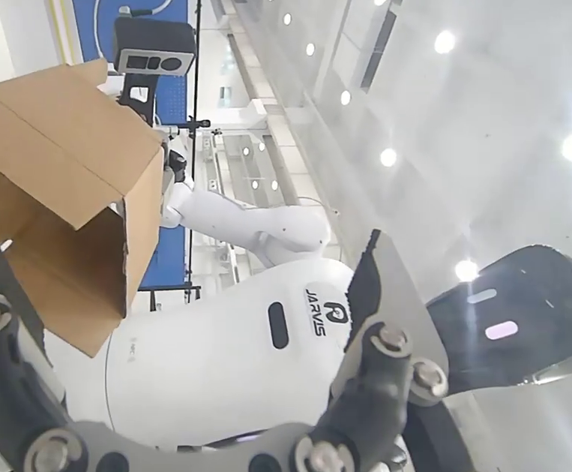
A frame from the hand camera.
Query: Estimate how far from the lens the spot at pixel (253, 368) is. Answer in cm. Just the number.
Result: 48.7
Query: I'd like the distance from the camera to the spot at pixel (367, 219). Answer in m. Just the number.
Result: 5.892
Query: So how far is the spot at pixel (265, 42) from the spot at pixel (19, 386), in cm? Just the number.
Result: 815.0
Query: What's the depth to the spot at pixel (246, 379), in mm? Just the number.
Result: 484
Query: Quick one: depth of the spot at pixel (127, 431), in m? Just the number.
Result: 0.474
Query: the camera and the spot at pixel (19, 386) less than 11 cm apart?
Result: yes
